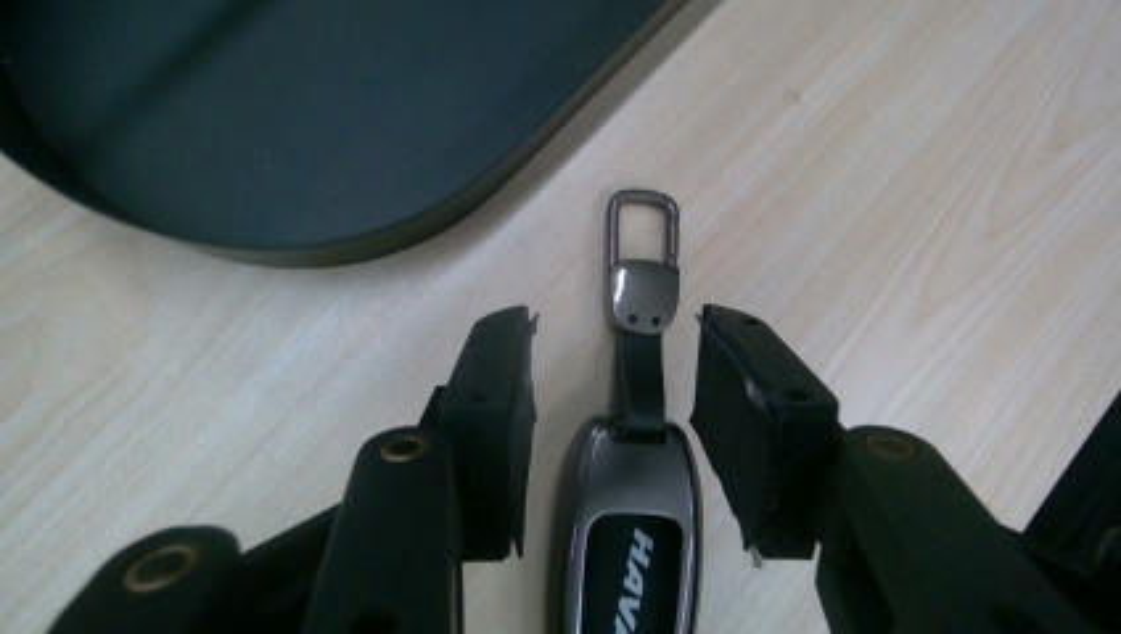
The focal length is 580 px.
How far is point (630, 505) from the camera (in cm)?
14.6
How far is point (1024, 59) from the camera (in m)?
0.20
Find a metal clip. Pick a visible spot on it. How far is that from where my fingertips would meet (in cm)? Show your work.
Where the fingertips would meet: pixel (609, 355), depth ≈ 11.4 cm
Metal clip: pixel (643, 278), depth ≈ 16.1 cm
Forward = object depth - fingertip depth = 16.1 - 11.4 = 4.7 cm
Right of the fingertips ≈ 1.4 cm
Down from the fingertips ≈ -1.8 cm
Straight-line distance = √(forward² + right² + down²) = √(4.7² + 1.4² + (-1.8)²) = 5.2 cm
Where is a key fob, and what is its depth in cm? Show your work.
Position in the image: (627, 503)
Opposite edges: (556, 527), (699, 527)
Size in pixels = 699 - 556 = 143 px
True size ≈ 3.7 cm
Depth = focal length × true size / size in pixels = 580 × 3.7 / 143 = 15.0 cm
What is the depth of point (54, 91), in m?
0.15
